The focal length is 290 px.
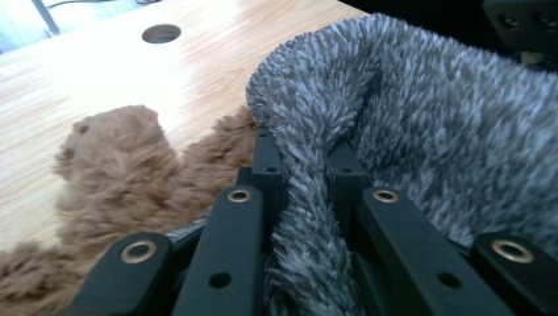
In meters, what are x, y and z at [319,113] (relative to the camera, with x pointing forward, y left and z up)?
(0.102, -0.015, 0.016)

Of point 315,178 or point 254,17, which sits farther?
point 254,17

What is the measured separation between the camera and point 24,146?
248 millimetres

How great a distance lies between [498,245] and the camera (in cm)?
6.1

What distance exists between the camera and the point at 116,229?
0.192 metres

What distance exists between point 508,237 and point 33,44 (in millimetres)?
481

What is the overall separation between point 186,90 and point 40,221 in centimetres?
17.0

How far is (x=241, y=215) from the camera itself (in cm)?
7.0

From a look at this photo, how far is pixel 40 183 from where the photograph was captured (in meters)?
0.225

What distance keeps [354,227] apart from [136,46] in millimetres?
367

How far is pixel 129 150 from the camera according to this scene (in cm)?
22.6

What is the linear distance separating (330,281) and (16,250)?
0.225 metres

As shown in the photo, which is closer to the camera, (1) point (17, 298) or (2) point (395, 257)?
(2) point (395, 257)

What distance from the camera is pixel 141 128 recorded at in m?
0.239

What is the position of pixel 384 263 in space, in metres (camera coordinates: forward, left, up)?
(0.062, -0.024, -0.023)

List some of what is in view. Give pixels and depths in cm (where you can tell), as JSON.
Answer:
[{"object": "grey cloth", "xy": [407, 132]}, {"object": "bear", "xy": [119, 178], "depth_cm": 21.0}]

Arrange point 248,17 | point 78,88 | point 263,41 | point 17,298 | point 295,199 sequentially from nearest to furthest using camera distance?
1. point 295,199
2. point 17,298
3. point 78,88
4. point 263,41
5. point 248,17

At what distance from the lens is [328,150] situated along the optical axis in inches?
3.89
